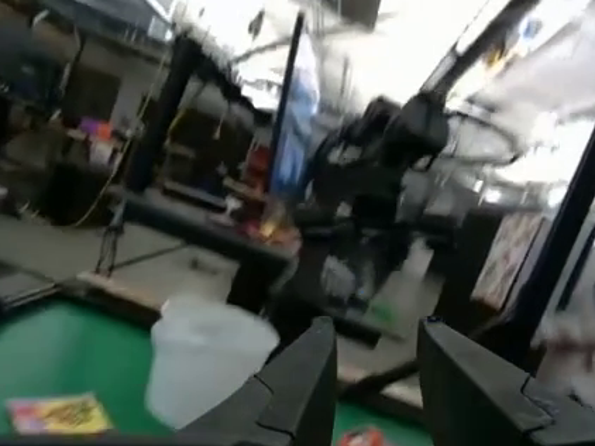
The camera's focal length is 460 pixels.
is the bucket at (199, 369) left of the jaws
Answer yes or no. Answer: yes
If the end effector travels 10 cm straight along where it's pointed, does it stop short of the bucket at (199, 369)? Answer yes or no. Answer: yes
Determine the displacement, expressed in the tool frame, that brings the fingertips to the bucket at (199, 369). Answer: left by 15.9 cm, down by 22.4 cm and forward by 32.4 cm
